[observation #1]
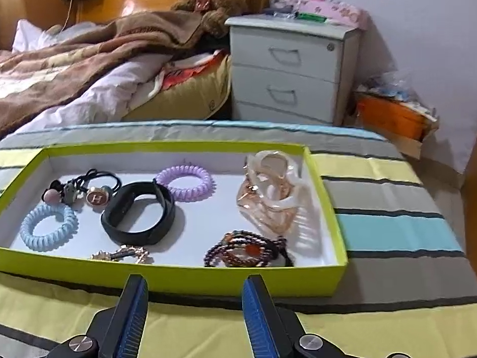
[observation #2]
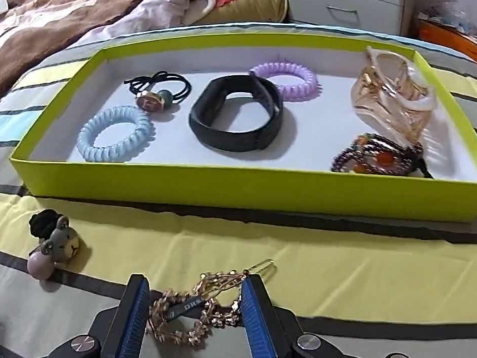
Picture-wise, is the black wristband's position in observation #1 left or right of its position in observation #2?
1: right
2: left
2

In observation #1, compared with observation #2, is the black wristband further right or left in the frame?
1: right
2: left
2

